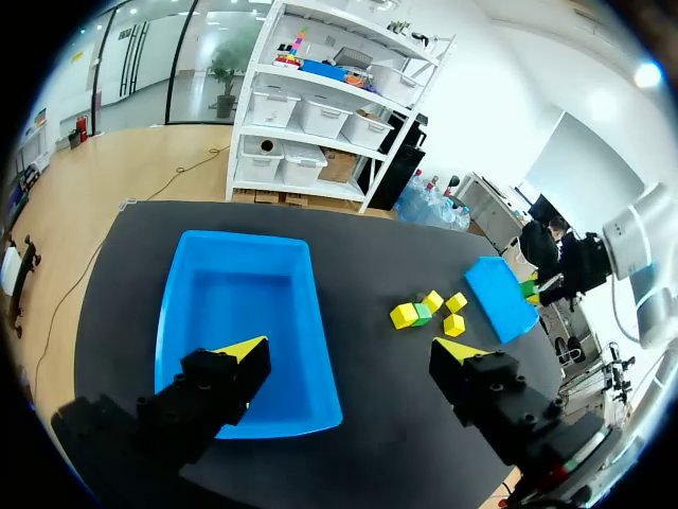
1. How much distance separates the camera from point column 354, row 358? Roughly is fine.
approximately 28 cm
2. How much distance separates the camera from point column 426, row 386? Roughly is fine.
approximately 29 cm
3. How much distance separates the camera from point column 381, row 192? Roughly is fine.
approximately 187 cm
